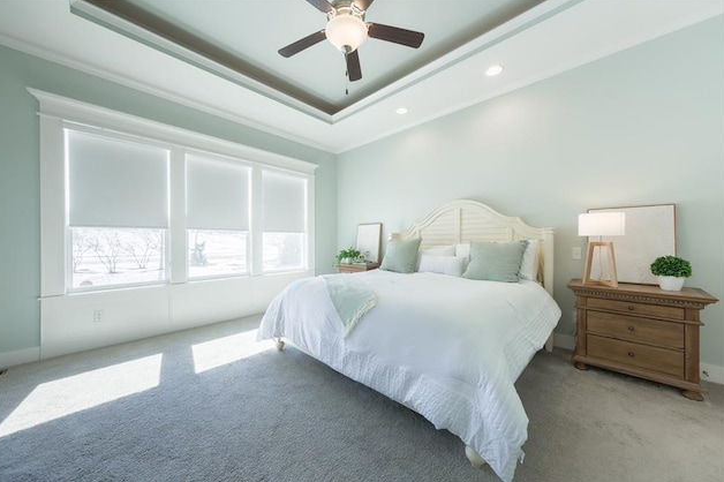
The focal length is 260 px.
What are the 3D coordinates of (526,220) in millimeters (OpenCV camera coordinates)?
(1847, -228, 2968)

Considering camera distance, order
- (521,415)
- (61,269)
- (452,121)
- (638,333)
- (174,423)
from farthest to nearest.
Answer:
(452,121)
(61,269)
(638,333)
(174,423)
(521,415)

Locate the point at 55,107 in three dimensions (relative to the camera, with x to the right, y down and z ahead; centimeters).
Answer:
(-293, -127, 246)

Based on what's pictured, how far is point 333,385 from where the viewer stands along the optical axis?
2.01 meters

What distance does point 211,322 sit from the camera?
138 inches

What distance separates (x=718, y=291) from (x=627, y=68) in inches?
80.0

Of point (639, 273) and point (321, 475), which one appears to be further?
point (639, 273)

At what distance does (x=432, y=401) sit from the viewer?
137 cm

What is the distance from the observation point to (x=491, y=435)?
1176mm

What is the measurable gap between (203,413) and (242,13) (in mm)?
3209

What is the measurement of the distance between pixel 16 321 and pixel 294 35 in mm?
3684

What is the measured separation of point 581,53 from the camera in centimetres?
255

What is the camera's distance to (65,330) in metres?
2.51

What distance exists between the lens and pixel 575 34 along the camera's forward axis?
89.9 inches

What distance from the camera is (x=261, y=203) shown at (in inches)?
159

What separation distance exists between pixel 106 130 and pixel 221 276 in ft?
6.68

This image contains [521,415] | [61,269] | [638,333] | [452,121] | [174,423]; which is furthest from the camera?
[452,121]

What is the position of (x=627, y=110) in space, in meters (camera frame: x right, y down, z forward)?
(2.43, -1.20, 2.42)

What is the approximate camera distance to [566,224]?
273cm

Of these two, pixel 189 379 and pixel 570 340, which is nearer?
pixel 189 379

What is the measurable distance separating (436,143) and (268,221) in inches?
111

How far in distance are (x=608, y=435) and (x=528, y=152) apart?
260 cm

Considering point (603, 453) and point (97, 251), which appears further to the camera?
point (97, 251)
